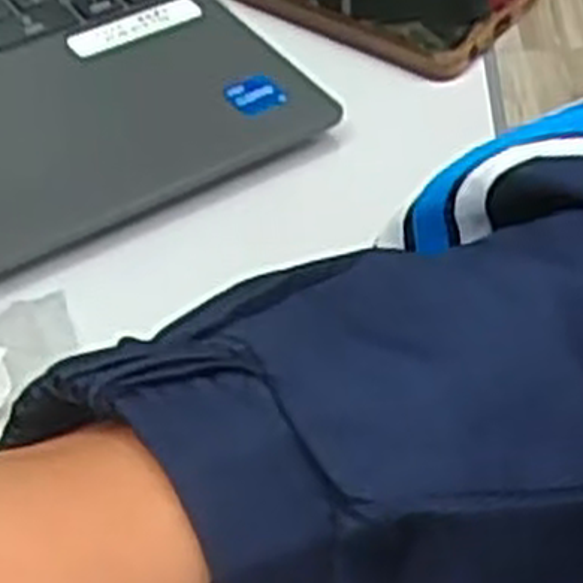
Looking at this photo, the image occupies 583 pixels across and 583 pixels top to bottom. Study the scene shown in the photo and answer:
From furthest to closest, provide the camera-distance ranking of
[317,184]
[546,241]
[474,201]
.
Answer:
[317,184], [474,201], [546,241]

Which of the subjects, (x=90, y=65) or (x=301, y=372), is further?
(x=90, y=65)

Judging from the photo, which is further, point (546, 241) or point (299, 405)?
point (546, 241)

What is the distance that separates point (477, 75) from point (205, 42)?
10.4 cm

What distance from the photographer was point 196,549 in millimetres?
180

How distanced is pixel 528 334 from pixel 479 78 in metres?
0.24

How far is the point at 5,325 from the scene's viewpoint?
1.178ft

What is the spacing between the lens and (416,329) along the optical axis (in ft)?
0.75

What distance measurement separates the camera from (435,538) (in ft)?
0.67

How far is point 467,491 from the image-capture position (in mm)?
205

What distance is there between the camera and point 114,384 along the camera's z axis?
0.651 feet

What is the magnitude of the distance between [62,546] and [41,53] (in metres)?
0.31

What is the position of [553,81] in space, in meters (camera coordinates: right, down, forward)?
(0.330, -0.265, 1.494)

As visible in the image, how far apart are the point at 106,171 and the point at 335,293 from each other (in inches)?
8.46

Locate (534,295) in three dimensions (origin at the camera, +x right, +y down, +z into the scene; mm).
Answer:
(52, 1, 252)

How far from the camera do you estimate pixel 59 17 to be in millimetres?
457

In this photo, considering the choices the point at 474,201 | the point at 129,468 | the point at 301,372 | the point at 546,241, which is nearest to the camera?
the point at 129,468

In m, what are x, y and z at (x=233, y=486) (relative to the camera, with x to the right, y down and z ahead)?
(-0.009, 0.031, 0.192)

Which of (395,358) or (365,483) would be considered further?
(395,358)

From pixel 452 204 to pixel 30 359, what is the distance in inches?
5.00

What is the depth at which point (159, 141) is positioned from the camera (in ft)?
1.50

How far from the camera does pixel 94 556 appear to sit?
6.77 inches

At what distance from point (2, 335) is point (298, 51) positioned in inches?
7.14
